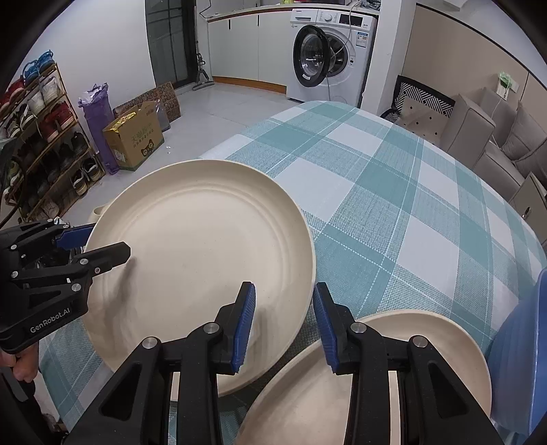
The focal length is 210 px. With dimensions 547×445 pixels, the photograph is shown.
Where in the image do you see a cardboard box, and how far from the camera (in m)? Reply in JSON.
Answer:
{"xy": [136, 136], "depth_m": 0.848}

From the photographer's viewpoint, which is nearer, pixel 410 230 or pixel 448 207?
pixel 410 230

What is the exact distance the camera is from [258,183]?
0.576ft

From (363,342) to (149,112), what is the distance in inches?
52.94

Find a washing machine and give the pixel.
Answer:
(328, 54)

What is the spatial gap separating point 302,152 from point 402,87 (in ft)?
5.879

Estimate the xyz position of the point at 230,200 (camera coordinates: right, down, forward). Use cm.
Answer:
(-4.7, -3.3, 18.2)

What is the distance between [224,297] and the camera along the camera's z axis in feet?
0.467

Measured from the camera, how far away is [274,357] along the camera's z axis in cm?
10.2

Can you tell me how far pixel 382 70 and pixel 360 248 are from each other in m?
1.414

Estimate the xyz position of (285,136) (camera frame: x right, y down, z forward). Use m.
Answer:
(0.004, -0.143, 0.276)

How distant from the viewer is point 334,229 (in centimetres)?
18.5

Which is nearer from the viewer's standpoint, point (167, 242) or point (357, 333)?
point (357, 333)

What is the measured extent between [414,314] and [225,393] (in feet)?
0.406

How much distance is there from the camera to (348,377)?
0.109 metres

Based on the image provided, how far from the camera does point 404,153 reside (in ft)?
0.909

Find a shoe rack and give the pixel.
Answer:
(37, 136)

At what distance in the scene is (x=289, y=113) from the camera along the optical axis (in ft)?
1.076

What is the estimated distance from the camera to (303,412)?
9.7cm

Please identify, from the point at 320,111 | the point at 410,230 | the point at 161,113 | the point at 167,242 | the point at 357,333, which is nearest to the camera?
the point at 357,333
